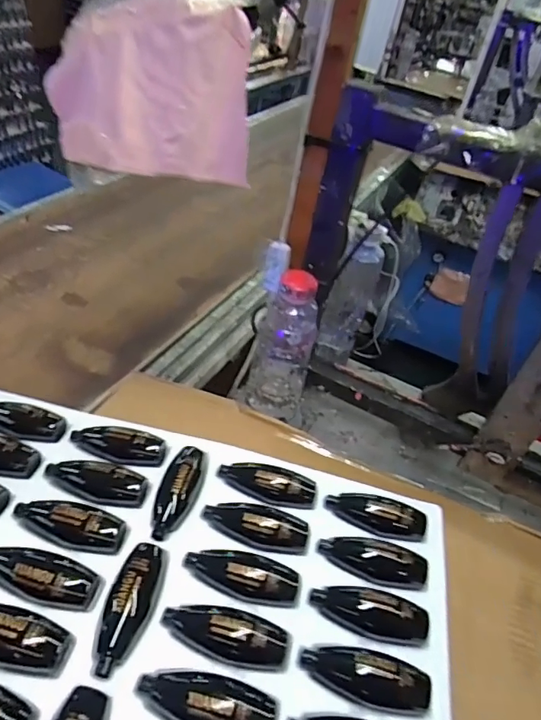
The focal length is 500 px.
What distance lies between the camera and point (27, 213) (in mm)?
1003

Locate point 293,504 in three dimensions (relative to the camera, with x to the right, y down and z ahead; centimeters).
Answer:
(2.4, 15.0, 51.6)

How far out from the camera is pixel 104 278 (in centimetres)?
90.0

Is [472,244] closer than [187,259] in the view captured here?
No

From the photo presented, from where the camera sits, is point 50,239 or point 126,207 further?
point 126,207

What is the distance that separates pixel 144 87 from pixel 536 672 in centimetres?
58.4

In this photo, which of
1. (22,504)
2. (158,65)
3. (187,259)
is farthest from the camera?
(187,259)

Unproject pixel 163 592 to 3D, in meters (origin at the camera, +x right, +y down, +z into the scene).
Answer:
(-0.092, 0.200, 0.428)

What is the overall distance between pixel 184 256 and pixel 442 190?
42.49 inches

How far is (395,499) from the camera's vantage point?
0.523 metres

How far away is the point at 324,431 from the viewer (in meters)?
0.642

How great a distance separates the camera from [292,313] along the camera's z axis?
54.3 cm

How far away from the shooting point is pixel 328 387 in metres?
0.641

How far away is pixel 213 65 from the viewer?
1.237 feet

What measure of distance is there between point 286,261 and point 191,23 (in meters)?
0.238

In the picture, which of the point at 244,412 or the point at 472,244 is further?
the point at 472,244

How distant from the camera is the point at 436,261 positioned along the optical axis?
6.101 feet

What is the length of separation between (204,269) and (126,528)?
0.618 m

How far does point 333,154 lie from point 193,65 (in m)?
0.156

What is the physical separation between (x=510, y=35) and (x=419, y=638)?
85.42 inches

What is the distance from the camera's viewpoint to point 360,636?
1.402 ft

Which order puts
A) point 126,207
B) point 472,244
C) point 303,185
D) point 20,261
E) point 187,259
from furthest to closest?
1. point 472,244
2. point 126,207
3. point 187,259
4. point 20,261
5. point 303,185

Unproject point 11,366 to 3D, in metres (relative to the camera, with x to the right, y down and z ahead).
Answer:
(-0.365, 0.009, 0.703)
